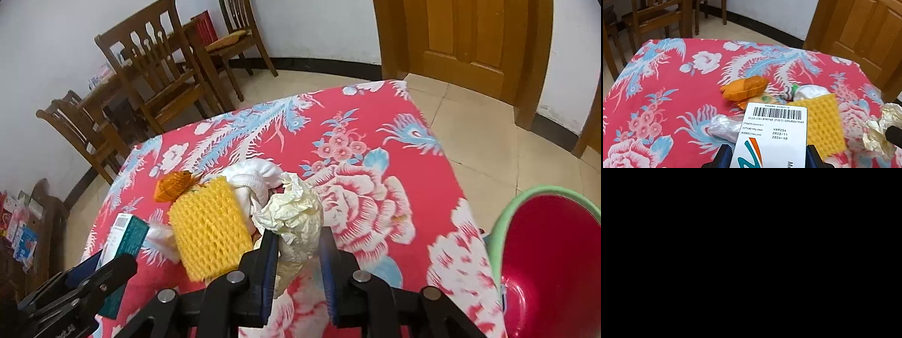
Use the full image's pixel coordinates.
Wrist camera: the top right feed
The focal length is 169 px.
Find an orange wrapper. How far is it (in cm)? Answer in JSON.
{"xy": [746, 87], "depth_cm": 20.7}
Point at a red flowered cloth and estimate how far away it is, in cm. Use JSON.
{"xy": [637, 136], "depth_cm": 17.0}
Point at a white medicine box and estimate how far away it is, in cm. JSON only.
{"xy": [773, 164], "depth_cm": 10.4}
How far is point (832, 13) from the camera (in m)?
1.304
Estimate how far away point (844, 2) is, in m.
1.200
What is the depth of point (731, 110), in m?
0.234
